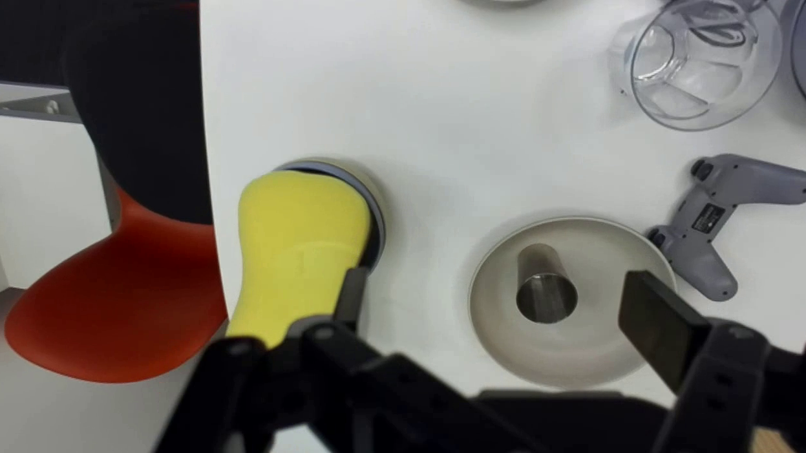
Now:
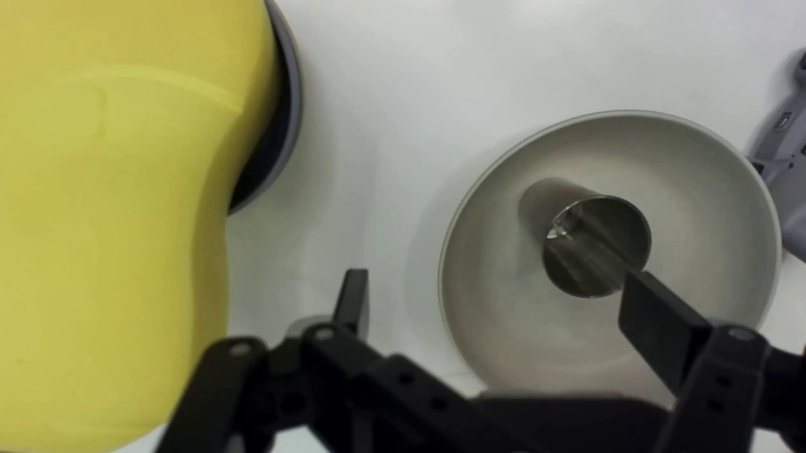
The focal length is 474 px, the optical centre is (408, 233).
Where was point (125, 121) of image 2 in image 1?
[312, 266]
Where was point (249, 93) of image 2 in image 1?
[362, 244]
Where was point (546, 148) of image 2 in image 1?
[527, 232]
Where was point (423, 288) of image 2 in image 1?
[464, 307]
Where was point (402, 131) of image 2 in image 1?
[444, 220]
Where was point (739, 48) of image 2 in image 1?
[651, 161]
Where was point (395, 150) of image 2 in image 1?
[441, 231]
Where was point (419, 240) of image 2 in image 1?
[460, 280]
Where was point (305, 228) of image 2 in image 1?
[392, 275]
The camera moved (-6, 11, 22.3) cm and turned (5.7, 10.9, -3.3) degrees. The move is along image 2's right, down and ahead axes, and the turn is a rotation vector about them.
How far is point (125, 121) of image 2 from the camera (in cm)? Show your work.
Same point in image 1: (312, 266)
Lens distortion: small
Without the rotation = (312, 266) rotated by (-5.7, -10.9, 3.3) degrees = (208, 309)
Parallax in y = 309 - 121 = 188 px
Pixels from centre = 309 - 233 = 76 px
Depth = (focal length · move down - pixels from centre · move ahead) / parallax = (474 · 11 - 76 · 22.3) / 188 = (5214 - 1694.8) / 188 = 3519.2 / 188 = 18.7 cm
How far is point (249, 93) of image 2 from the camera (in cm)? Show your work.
Same point in image 1: (362, 244)
Lens distortion: small
Without the rotation = (362, 244) rotated by (-5.7, -10.9, 3.3) degrees = (265, 287)
Parallax in y = 287 - 93 = 194 px
Pixels from centre = 287 - 233 = 54 px
Depth = (focal length · move down - pixels from centre · move ahead) / parallax = (474 · 11 - 54 · 22.3) / 194 = (5214 - 1204.2) / 194 = 4009.8 / 194 = 20.7 cm
